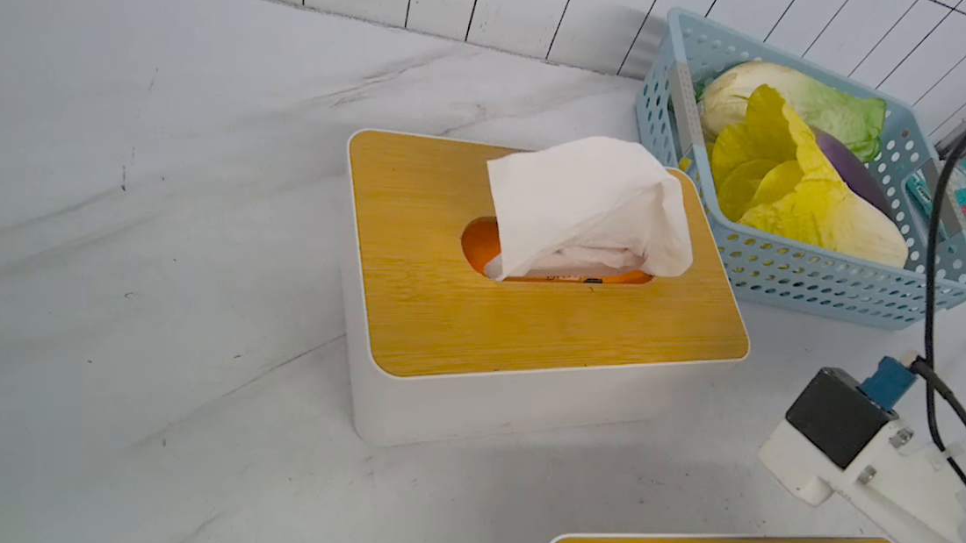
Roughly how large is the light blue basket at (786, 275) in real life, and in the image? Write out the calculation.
Real size ≈ 29.5 cm
Edges: (637, 126), (929, 233)
Apparent size = √((929 - 637)² + (233 - 126)²) = 311 px
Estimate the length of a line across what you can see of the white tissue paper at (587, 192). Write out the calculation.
Real size ≈ 6.8 cm
Edges: (587, 138), (589, 276)
Apparent size = √((589 - 587)² + (276 - 138)²) = 138 px
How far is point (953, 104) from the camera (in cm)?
75.2
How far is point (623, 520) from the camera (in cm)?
36.8
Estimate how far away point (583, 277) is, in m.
0.310
